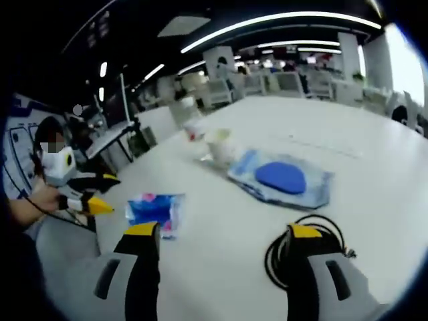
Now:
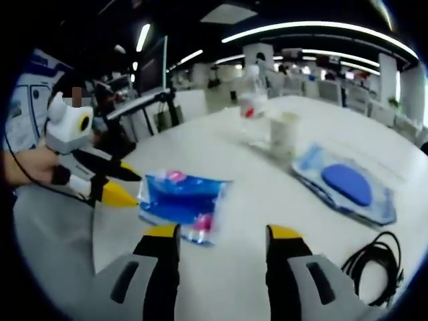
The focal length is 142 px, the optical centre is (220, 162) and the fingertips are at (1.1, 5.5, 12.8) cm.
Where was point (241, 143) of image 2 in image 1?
[193, 160]
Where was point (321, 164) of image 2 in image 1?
[256, 165]
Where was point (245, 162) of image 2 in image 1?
[196, 176]
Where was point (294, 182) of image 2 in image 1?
[232, 185]
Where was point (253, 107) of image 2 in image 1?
[194, 132]
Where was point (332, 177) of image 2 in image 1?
[263, 175]
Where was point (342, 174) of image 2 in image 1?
[274, 170]
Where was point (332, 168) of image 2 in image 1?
[265, 167]
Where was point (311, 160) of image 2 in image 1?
[246, 164]
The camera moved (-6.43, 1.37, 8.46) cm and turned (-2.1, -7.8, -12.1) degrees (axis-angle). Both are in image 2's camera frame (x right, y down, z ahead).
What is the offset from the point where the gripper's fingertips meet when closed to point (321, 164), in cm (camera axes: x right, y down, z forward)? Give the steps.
Same point in image 1: (256, 165)
Lens distortion: too large to triangulate
Depth by eye ≈ 20.7 cm
Right of the camera ≈ 18.0 cm
Down from the camera ≈ 0.3 cm
Offset = (right, down, depth) - fingertips = (18.0, 0.3, 20.7) - (1.1, 5.5, 12.8) = (16.9, -5.2, 7.9) cm
Would the fingertips close on that exact spot? no
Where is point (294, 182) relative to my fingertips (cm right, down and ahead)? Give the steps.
Same point in image 1: (232, 185)
Lens distortion: too large to triangulate
Depth by eye ≈ 20.3 cm
Right of the camera ≈ 11.8 cm
Down from the camera ≈ 3.1 cm
Offset = (right, down, depth) - fingertips = (11.8, 3.1, 20.3) - (1.1, 5.5, 12.8) = (10.7, -2.4, 7.5) cm
Would the fingertips close on that exact spot? no
